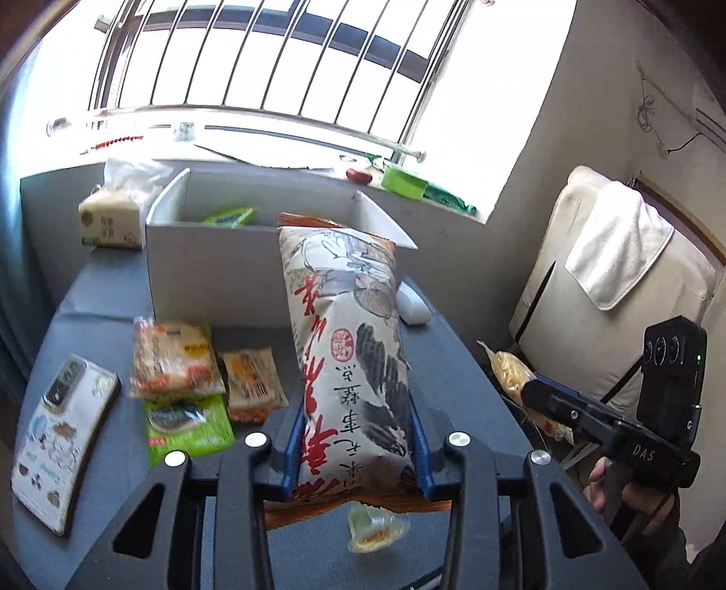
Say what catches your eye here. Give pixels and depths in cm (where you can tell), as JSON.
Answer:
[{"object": "towel", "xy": [613, 272]}, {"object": "small jelly cup", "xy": [372, 527], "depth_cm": 14.4}, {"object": "open white box", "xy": [218, 272], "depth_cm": 23.6}, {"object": "blue-grey table", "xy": [454, 363], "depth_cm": 37.0}, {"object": "green packet", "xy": [188, 422], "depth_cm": 17.7}, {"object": "long cream snack bag", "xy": [345, 318], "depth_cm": 10.1}]

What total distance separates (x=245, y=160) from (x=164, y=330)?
0.350m

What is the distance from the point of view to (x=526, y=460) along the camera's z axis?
0.064 m

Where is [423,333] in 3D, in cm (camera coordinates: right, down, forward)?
(9.5, 2.8, 39.9)

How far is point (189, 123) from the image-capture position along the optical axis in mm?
491

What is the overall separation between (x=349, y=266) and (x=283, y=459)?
0.266 feet

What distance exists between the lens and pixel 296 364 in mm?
281

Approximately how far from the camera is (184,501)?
0.164ft

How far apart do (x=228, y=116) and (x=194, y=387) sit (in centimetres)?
91.5

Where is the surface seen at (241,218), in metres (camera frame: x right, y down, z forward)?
(-0.153, -0.127, 0.330)

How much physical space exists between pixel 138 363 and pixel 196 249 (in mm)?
111

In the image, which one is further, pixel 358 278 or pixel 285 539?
pixel 285 539

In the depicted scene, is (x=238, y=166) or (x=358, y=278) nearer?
(x=358, y=278)

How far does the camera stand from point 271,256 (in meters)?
0.247

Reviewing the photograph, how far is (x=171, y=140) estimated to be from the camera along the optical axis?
478 millimetres

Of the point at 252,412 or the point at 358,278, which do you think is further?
the point at 252,412

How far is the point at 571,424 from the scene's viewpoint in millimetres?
122

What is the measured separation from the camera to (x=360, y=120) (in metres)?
0.802
